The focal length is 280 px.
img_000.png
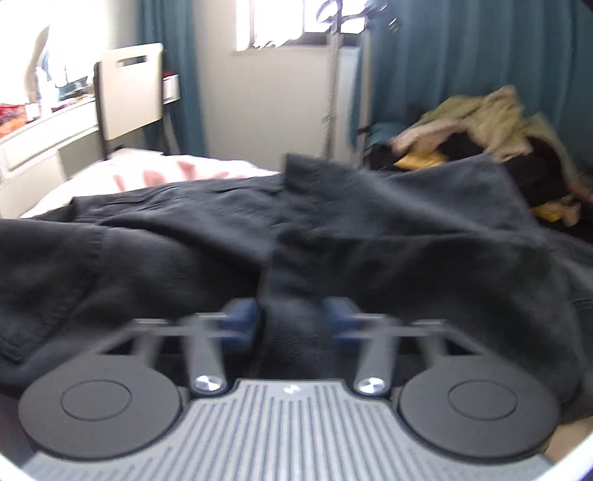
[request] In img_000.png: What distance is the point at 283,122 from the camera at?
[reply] 137.0 cm
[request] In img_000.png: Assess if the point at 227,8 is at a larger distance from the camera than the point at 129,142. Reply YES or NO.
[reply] NO
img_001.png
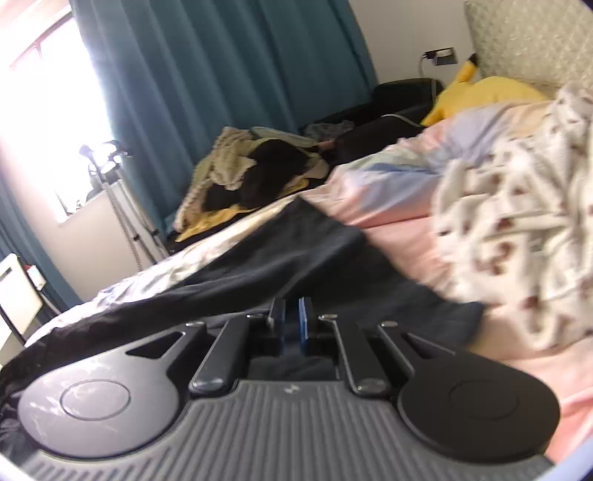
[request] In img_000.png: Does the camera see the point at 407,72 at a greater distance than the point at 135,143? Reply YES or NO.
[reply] NO
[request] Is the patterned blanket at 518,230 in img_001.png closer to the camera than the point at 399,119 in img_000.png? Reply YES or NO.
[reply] YES
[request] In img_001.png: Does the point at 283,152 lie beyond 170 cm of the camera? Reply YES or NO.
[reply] NO
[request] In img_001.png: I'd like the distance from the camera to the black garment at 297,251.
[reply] 47.5 cm
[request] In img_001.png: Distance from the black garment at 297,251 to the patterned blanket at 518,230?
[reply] 34.7 cm
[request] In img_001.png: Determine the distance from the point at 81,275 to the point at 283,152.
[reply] 167.8 cm
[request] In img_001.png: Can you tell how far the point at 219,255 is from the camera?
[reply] 55.9 cm
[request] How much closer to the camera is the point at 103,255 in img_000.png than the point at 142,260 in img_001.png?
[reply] 140.4 cm
